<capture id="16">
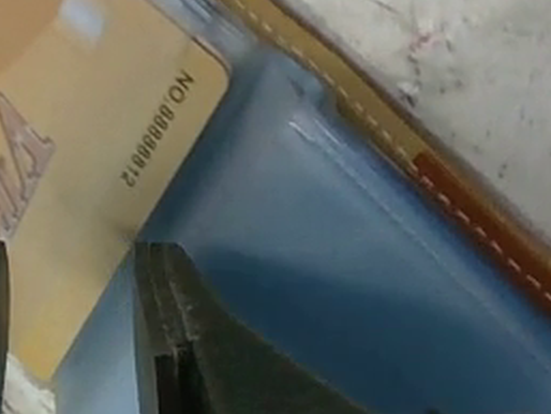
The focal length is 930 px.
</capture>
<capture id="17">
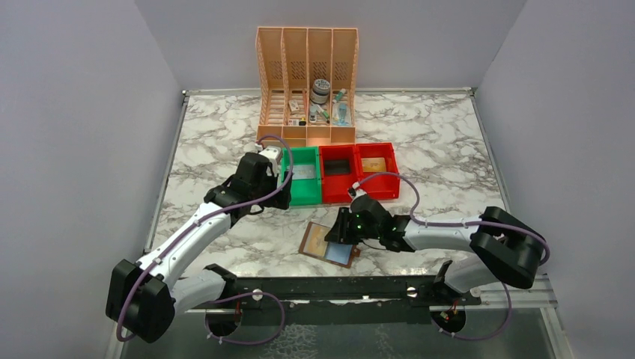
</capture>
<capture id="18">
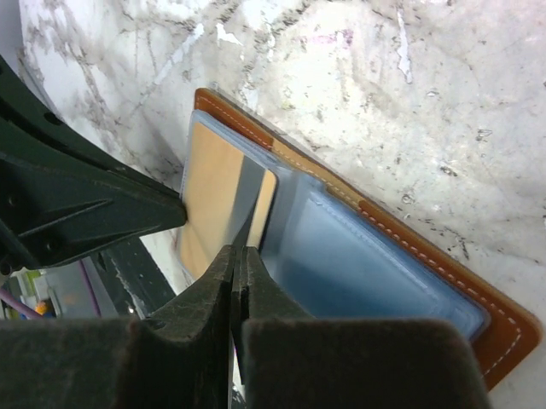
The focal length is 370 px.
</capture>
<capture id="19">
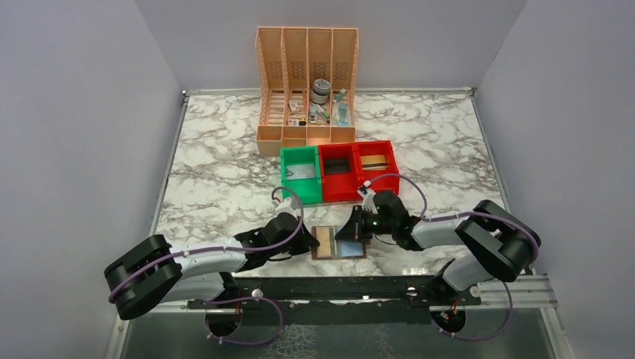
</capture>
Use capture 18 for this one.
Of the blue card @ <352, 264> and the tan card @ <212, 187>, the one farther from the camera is the tan card.
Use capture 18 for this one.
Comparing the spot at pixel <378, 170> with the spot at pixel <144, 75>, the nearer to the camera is the spot at pixel <378, 170>.
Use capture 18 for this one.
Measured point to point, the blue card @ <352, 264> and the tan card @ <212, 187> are 7.8 cm apart.
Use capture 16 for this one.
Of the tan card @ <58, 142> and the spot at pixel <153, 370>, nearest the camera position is the spot at pixel <153, 370>.
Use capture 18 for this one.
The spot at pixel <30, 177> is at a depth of 16.8 cm.
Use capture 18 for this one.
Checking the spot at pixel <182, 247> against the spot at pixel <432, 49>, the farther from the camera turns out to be the spot at pixel <182, 247>.
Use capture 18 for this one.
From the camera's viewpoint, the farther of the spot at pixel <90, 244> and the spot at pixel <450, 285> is the spot at pixel <90, 244>.
